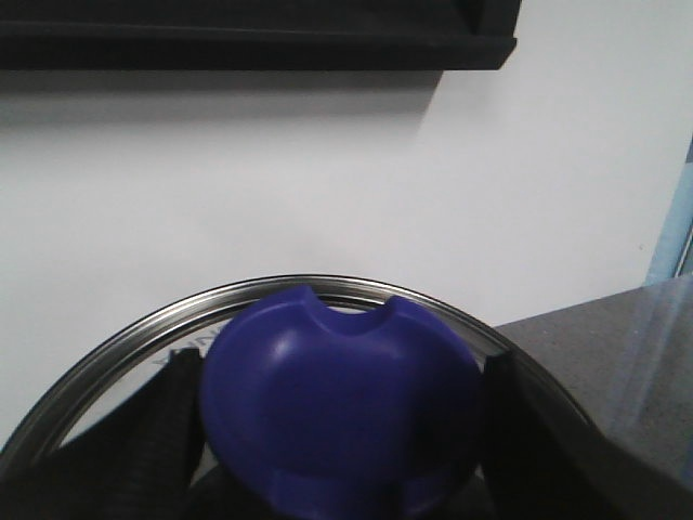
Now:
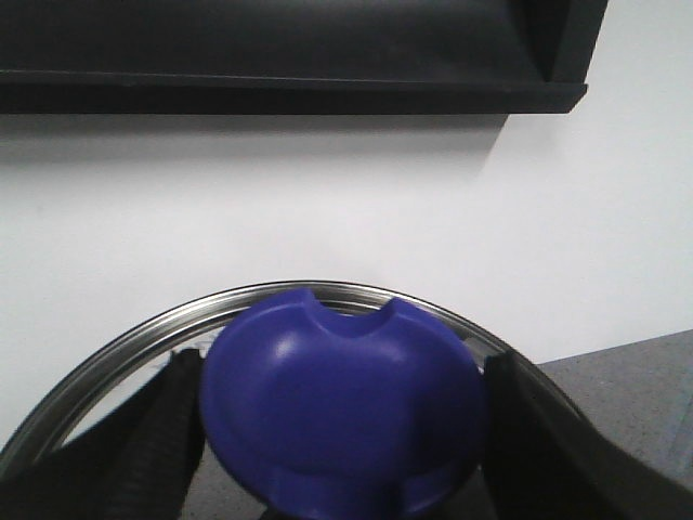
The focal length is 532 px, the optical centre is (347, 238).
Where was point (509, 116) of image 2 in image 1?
[443, 72]
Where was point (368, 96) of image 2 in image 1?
[283, 48]
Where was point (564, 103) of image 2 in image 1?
[494, 59]
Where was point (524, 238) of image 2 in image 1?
[464, 203]
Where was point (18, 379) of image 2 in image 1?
out of view
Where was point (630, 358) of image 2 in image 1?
[573, 319]
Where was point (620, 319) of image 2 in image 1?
[563, 281]
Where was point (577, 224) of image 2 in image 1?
[517, 187]
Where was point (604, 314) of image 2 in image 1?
[547, 278]
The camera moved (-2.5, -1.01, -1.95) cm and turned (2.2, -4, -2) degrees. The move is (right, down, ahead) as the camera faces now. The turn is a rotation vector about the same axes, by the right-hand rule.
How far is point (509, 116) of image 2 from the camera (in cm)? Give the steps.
Match in image 1: (443, 72)
Lens distortion: small
Corrected for the turn = (443, 72) rotated by (-2.2, 4, 2) degrees = (486, 96)
Shift in x = 486 - 509 = -23 px
Pixels from centre = 486 - 347 = 139 px
Depth = (focal length * move right - pixels from centre * move ahead) / shift = (532 * (-2.5) - 139 * (-1.95)) / (-23) = (-1330 - (-271.05)) / (-23) = -1058.95 / (-23) = 46.0 cm
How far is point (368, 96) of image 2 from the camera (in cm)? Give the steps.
Match in image 1: (283, 48)
Lens distortion: small
Corrected for the turn = (283, 48) rotated by (-2.2, 4, 2) degrees = (327, 70)
Shift in x = 327 - 368 = -41 px
Pixels from centre = 327 - 347 = -20 px
Depth = (focal length * move right - pixels from centre * move ahead) / shift = (532 * (-2.5) - (-20) * (-1.95)) / (-41) = (-1330 - 39) / (-41) = -1369 / (-41) = 33.4 cm
